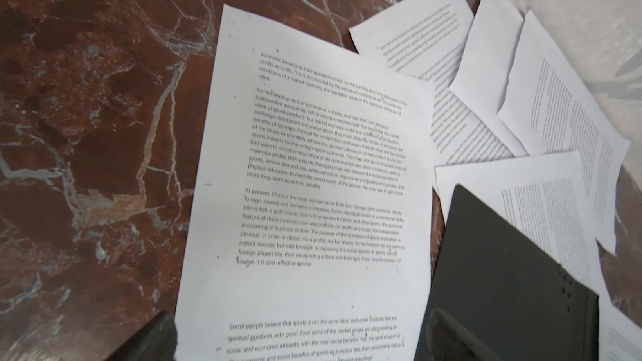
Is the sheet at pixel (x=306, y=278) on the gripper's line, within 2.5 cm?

no

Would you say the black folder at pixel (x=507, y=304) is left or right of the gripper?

Right for the black folder at pixel (x=507, y=304).

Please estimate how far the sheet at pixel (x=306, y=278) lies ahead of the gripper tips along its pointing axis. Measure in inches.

Still 3.1 in.

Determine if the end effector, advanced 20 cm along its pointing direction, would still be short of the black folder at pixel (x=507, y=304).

no

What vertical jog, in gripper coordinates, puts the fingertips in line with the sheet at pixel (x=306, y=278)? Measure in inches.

The gripper's vertical error to the sheet at pixel (x=306, y=278), expressed in its own frame, is 2.4 in down.

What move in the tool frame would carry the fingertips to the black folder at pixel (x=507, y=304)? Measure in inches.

It's 8.6 in to the right, 5.8 in down and 4.9 in forward in the gripper's frame.

